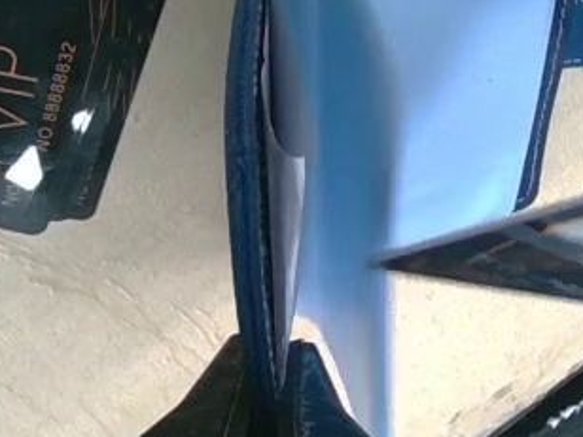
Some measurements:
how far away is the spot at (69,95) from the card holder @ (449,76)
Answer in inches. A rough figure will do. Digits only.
3
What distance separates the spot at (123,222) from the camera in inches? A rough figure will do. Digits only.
8
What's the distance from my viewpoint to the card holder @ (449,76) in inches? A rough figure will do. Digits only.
7
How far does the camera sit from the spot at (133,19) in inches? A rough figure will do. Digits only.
6
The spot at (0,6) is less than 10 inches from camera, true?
yep
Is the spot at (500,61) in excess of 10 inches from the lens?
nope
